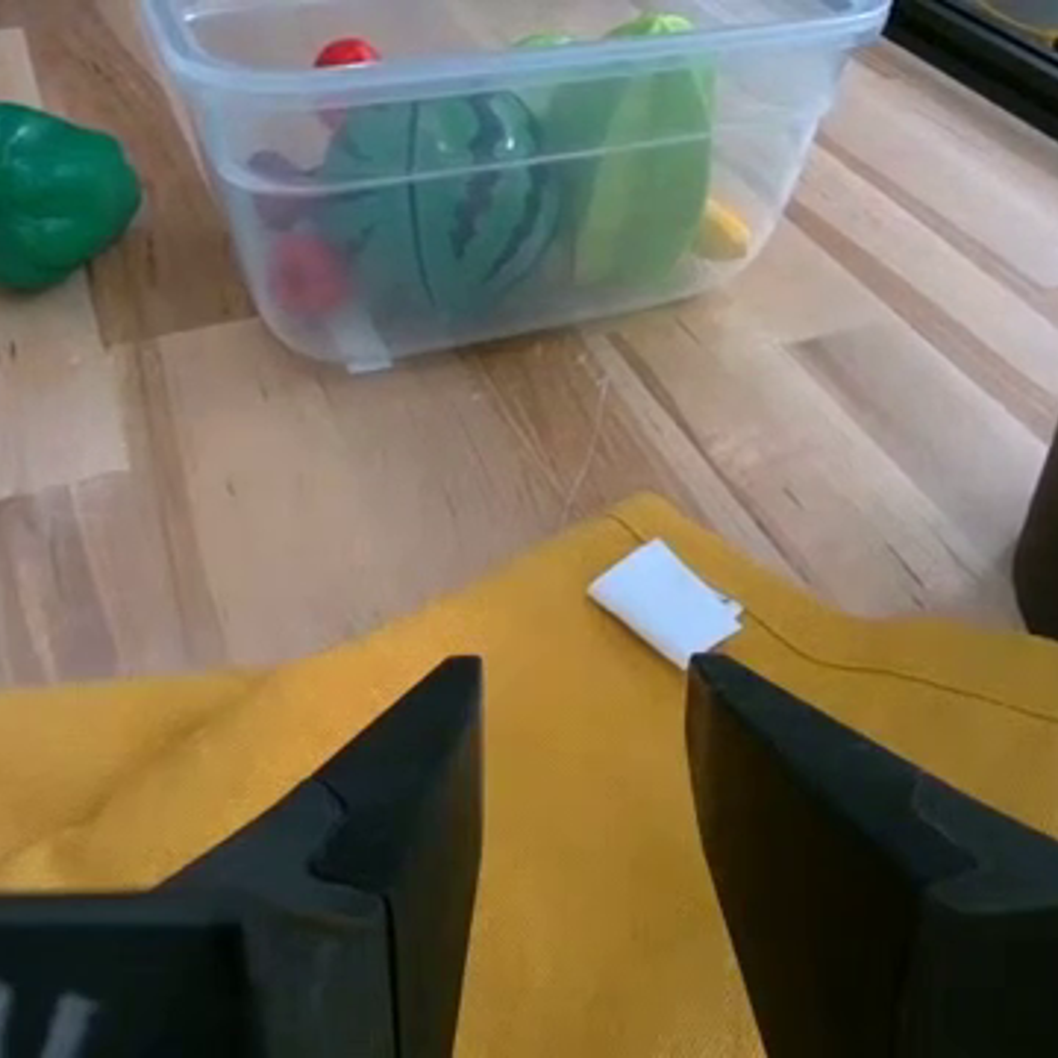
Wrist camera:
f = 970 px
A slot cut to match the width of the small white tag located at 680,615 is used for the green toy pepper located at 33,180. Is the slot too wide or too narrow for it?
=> Too narrow
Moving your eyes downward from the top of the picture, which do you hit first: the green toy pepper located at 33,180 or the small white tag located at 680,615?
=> The green toy pepper
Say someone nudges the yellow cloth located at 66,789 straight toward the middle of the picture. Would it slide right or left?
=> Right
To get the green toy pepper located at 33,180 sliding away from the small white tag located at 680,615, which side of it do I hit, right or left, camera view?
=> Right
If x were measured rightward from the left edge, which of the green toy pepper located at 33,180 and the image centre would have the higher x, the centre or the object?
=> The centre
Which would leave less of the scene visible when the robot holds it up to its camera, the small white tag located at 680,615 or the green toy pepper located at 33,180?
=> The green toy pepper
